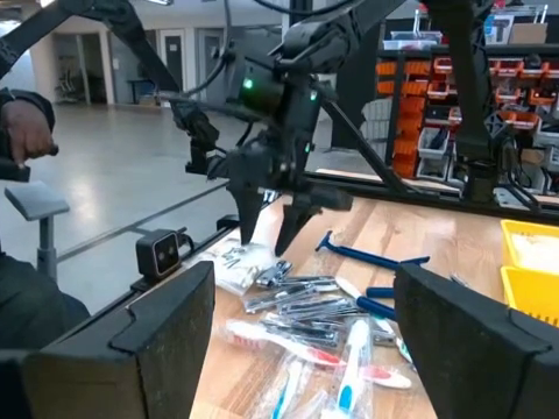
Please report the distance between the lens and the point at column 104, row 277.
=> About 1.94 m
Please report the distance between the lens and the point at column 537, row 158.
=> About 2.13 m
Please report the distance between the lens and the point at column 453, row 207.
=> About 0.71 m
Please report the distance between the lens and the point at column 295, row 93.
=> About 0.41 m
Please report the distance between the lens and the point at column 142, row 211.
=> About 2.79 m
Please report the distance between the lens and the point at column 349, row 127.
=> About 0.74 m
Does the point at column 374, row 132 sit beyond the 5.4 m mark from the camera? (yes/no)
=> No
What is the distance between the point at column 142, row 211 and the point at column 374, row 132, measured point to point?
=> About 1.89 m
